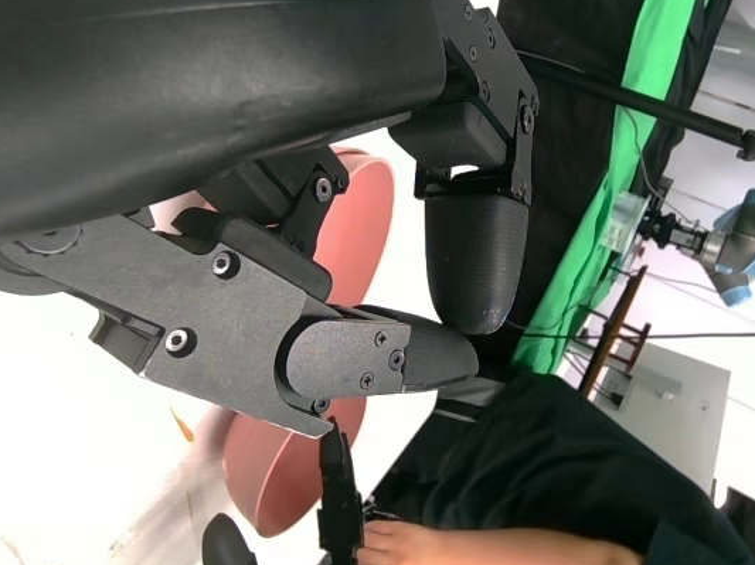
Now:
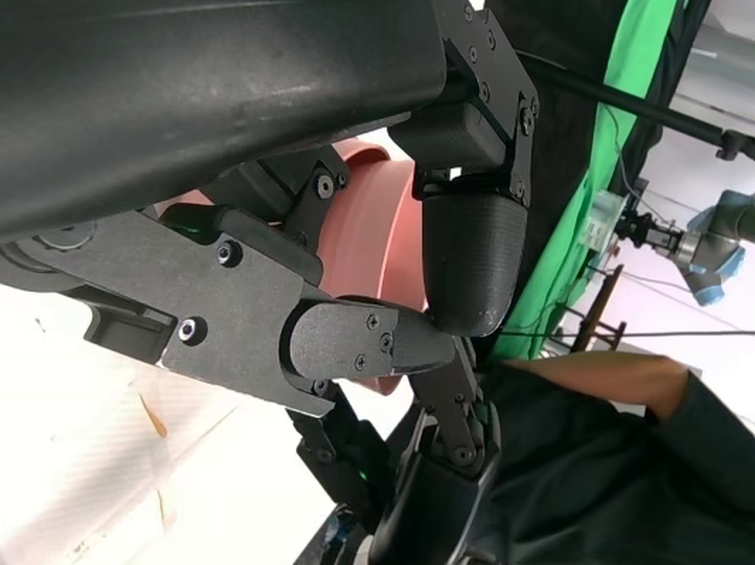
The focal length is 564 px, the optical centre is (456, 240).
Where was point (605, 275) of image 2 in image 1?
[629, 276]
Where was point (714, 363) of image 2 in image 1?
[743, 365]
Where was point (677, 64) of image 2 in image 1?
[699, 62]
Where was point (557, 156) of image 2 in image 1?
[576, 159]
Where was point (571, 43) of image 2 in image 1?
[588, 46]
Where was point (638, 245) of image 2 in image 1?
[661, 246]
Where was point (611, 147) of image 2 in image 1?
[631, 149]
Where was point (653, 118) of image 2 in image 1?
[672, 119]
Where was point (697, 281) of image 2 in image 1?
[723, 281]
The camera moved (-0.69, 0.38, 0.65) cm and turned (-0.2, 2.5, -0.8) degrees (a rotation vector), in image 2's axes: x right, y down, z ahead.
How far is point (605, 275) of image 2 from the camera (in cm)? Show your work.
In image 1: (629, 276)
Lens distortion: small
Corrected for the turn = (629, 276) rotated by (0.2, -2.5, 0.8) degrees = (602, 276)
Shift in x = 602 - 605 = -3 px, too small to triangulate
Depth by eye ≈ 143.2 cm
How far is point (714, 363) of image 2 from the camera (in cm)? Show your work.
In image 1: (743, 365)
Lens distortion: small
Corrected for the turn = (743, 365) rotated by (0.2, -2.5, 0.8) degrees = (711, 364)
Shift in x = 711 - 714 = -3 px, too small to triangulate
Depth by eye ≈ 211.0 cm
